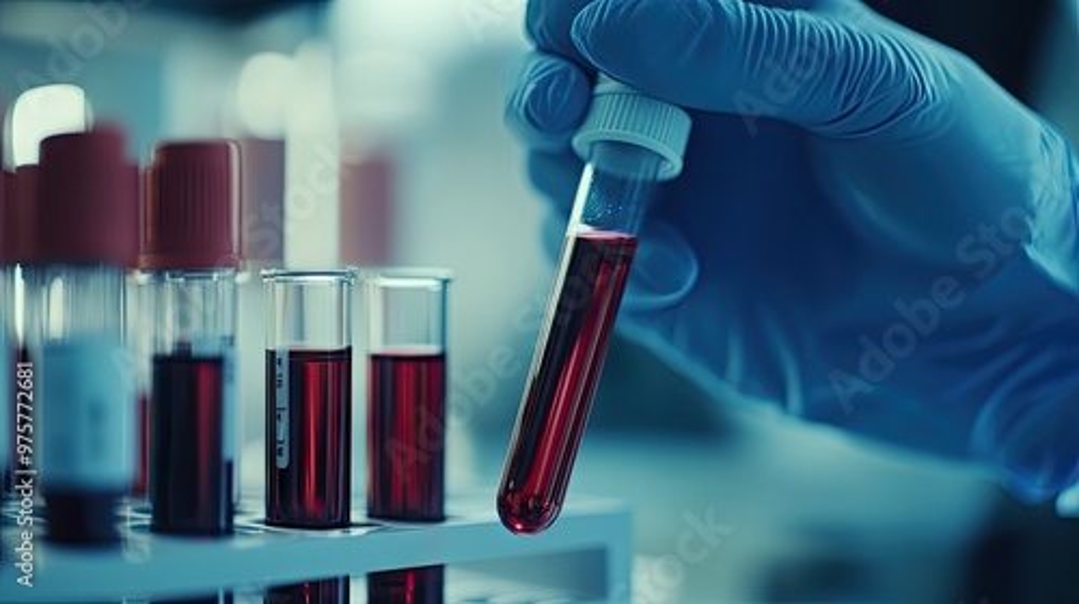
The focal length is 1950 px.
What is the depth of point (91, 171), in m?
0.378
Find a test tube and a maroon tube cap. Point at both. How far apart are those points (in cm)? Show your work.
Test tube: at (588, 292), depth ~ 40.4 cm
Maroon tube cap: at (85, 201), depth ~ 37.9 cm
Difference across the image ~ 10.0 cm
Depth difference = 40.4 - 37.9 = 2.5 cm
Total distance = sqrt(difference across the image**2 + depth difference**2) = sqrt(10.0**2 + 2.5**2) = 10.3 cm
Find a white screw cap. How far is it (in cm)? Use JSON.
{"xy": [635, 124], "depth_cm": 41.1}
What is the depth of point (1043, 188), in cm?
43.8
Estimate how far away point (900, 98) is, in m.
0.424
